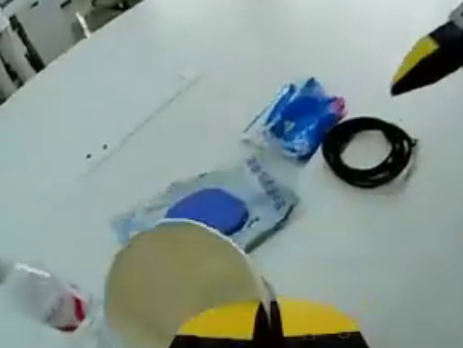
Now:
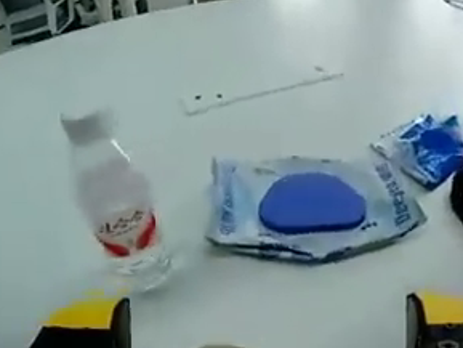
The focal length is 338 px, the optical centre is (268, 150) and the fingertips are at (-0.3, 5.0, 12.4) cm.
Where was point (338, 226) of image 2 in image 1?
[225, 234]
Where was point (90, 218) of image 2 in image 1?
[38, 318]
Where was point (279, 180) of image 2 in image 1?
[168, 211]
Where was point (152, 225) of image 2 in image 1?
[78, 301]
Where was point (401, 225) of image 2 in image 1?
[280, 210]
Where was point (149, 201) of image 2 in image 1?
[64, 288]
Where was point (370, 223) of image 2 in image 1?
[254, 219]
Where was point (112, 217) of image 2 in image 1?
[49, 310]
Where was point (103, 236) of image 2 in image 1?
[53, 324]
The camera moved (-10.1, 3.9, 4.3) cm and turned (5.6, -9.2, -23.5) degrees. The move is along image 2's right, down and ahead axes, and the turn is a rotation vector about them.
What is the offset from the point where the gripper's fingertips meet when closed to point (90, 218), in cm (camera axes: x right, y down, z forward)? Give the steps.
In image 1: (38, 318)
Lens distortion: too large to triangulate
Depth ≈ 20.0 cm
Right of the camera ≈ -11.8 cm
Down from the camera ≈ 4.6 cm
Offset = (right, down, depth) - fingertips = (-11.8, 4.6, 20.0) - (-0.3, 5.0, 12.4) = (-11.5, -0.4, 7.6) cm
Between the fingers? no
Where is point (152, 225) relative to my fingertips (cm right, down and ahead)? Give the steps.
In image 1: (78, 301)
Lens distortion: too large to triangulate
Depth ≈ 23.1 cm
Right of the camera ≈ -8.3 cm
Down from the camera ≈ 5.5 cm
Offset = (right, down, depth) - fingertips = (-8.3, 5.5, 23.1) - (-0.3, 5.0, 12.4) = (-8.0, 0.5, 10.7) cm
Between the fingers? no
